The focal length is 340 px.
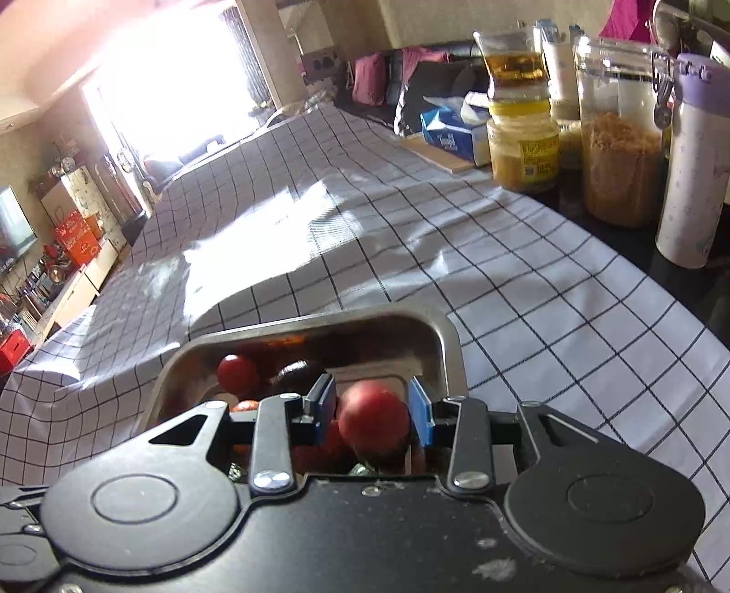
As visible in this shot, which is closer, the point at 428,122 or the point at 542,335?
the point at 542,335

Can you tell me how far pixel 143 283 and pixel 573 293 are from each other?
24.40 inches

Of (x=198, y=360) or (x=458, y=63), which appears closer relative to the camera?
(x=198, y=360)

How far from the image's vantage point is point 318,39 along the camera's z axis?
3.075m

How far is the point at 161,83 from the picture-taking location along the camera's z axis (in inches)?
113.46

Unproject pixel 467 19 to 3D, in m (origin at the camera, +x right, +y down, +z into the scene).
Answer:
(0.579, -1.754, 1.529)

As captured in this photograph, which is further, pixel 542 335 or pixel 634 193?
pixel 634 193

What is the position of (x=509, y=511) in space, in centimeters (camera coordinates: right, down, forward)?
(2.2, 3.5, 4.6)

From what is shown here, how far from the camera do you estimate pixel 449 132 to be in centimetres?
45.0

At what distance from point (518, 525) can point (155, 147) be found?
15.594ft

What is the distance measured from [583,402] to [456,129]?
39.6cm

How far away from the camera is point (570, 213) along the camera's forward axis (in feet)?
1.012

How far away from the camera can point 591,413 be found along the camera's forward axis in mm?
169

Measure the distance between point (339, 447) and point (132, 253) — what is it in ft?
2.297

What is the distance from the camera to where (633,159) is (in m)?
0.223

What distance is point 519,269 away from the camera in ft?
0.893

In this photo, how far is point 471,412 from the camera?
8.4 cm
